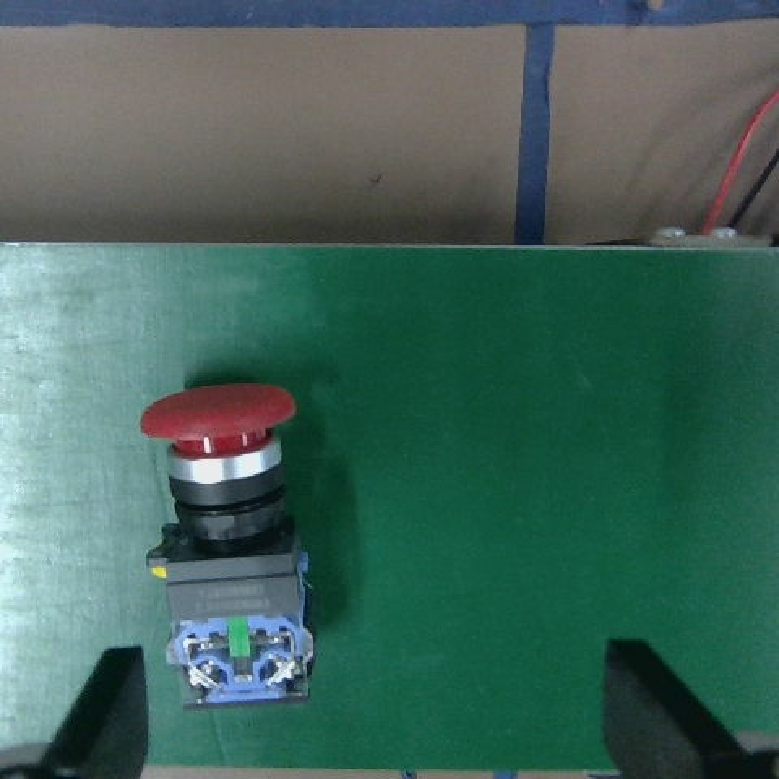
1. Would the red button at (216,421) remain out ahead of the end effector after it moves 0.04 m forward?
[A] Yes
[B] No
[B] No
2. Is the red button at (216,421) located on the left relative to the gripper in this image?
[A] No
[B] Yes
[B] Yes
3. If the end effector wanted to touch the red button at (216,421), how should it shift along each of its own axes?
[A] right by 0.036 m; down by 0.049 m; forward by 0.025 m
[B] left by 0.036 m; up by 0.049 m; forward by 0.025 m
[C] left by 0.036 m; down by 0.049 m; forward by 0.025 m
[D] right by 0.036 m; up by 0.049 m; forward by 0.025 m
[B] left by 0.036 m; up by 0.049 m; forward by 0.025 m
